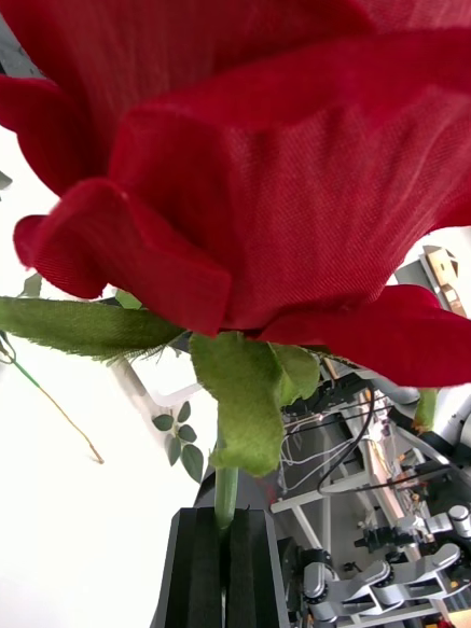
**Say the depth of pixel (183, 491).
[A] 7.440 m
[B] 3.390 m
[C] 1.544 m
[D] 0.704 m**
[D] 0.704 m

**Is pixel (184, 485) nearer to the point the photo was taken from than pixel (310, 460)?
[A] No
[B] Yes**
[B] Yes

**If you stretched a string from pixel (7, 197) straight to pixel (184, 485), how long would it be?
[A] 0.542 m
[B] 0.245 m
[C] 0.364 m**
[A] 0.542 m

**distance camera pixel (407, 560)
[A] 2.239 m
[B] 4.168 m**
[A] 2.239 m

**So is pixel (291, 540) further from the camera than 5.4 m, would you say?
[A] No
[B] Yes**
[A] No

**Can you tell if pixel (4, 521) is closer to the camera than pixel (7, 197)?
[A] Yes
[B] No**
[A] Yes

